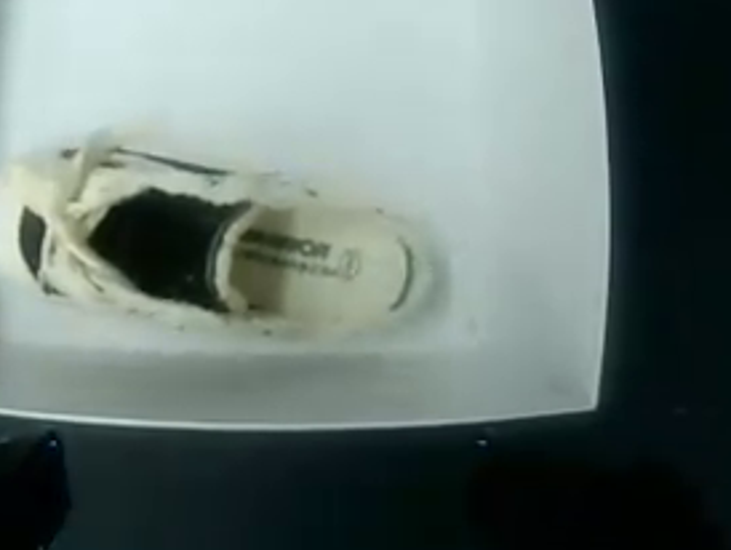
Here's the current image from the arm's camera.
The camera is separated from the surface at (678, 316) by 39.6 cm.
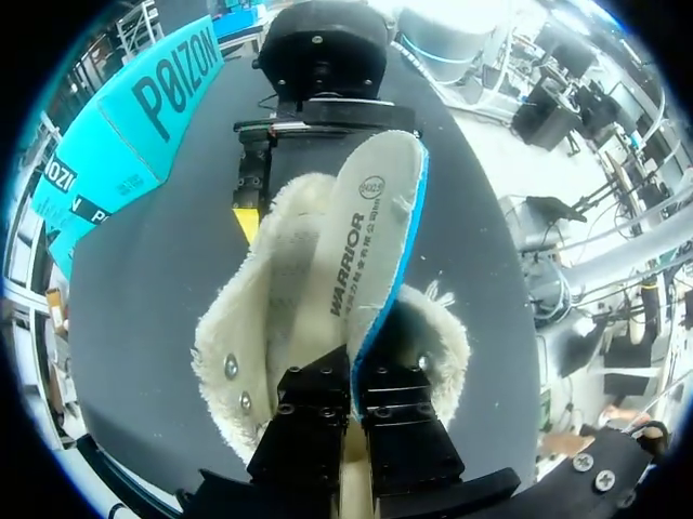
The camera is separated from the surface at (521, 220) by 70.7 cm.
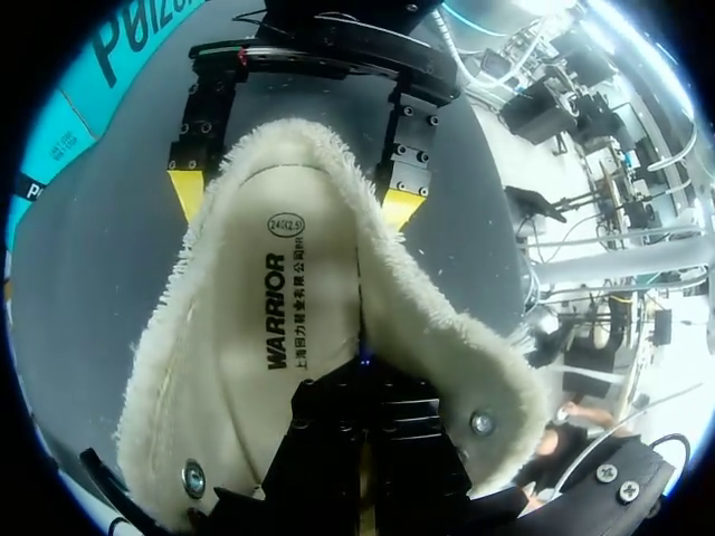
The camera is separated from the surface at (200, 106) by 6.3 cm.
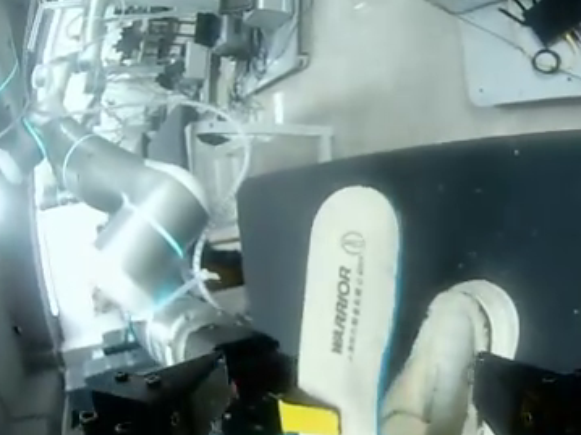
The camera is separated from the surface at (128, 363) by 156.6 cm.
